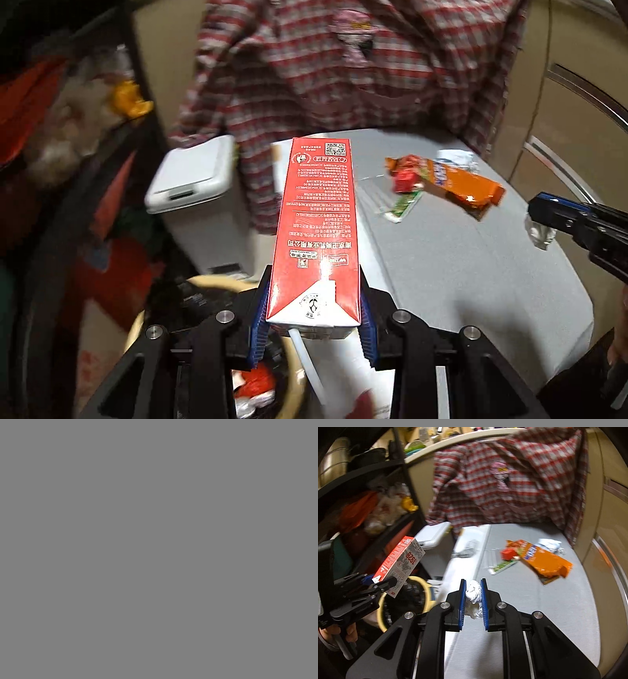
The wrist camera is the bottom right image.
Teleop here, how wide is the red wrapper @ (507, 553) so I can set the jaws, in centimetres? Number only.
5.4

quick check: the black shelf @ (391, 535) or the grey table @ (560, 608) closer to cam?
grey table

